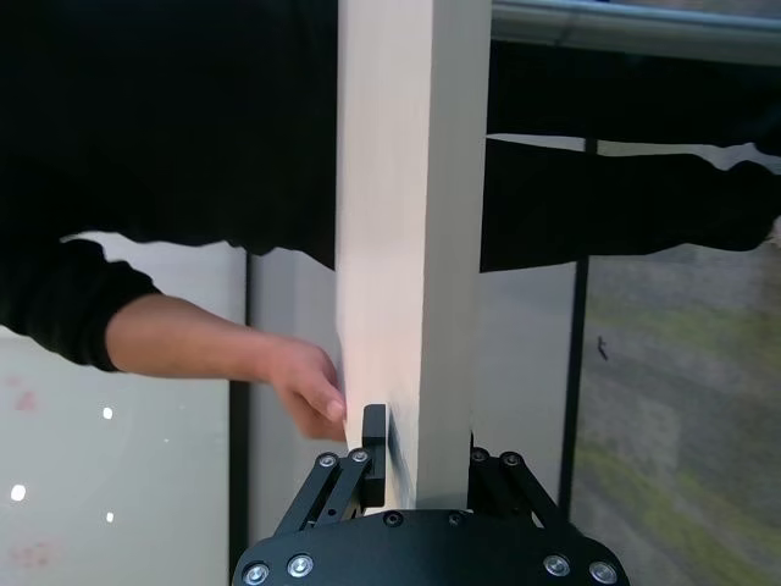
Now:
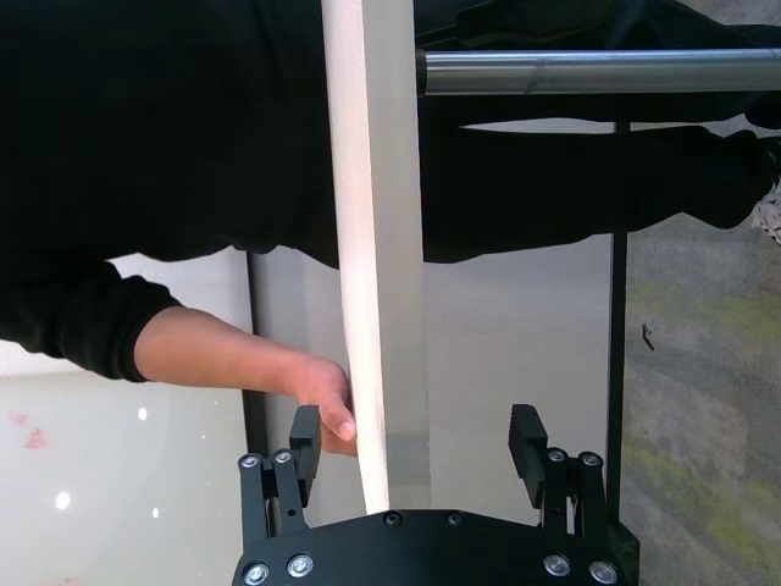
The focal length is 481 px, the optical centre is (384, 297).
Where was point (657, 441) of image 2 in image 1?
[606, 443]
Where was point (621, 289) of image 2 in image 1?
[582, 305]
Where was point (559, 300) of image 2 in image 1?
[526, 311]
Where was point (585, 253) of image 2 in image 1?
[551, 270]
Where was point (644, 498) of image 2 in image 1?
[593, 498]
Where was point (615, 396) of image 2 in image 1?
[572, 403]
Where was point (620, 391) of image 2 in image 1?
[576, 398]
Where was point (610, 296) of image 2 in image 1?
[572, 310]
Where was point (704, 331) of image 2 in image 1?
[649, 341]
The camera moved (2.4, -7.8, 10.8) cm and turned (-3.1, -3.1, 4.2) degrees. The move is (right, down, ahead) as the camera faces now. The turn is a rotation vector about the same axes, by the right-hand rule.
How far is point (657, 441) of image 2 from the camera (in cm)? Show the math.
Match in image 1: (606, 443)
Lens distortion: small
Without the rotation = (606, 443) rotated by (3.1, 3.1, -4.2) degrees = (644, 401)
Disparity in y = 401 − 441 = -40 px
Pixels from centre = 401 − 297 = 104 px
Depth = (focal length × move down − pixels from centre × move ahead) ÷ disparity = (481 × (-7.8) − 104 × 10.8) ÷ (-40) = (-3751.8 − 1123.2) ÷ (-40) = -4875 ÷ (-40) = 121.9 cm
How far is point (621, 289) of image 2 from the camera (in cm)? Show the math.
Match in image 1: (582, 305)
Lens distortion: small
Without the rotation = (582, 305) rotated by (3.1, 3.1, -4.2) degrees = (613, 263)
Disparity in y = 263 − 289 = -26 px
Pixels from centre = 263 − 297 = -34 px
Depth = (focal length × move down − pixels from centre × move ahead) ÷ disparity = (481 × (-7.8) − (-34) × 10.8) ÷ (-26) = (-3751.8 − (-367.2)) ÷ (-26) = -3384.6 ÷ (-26) = 130.2 cm
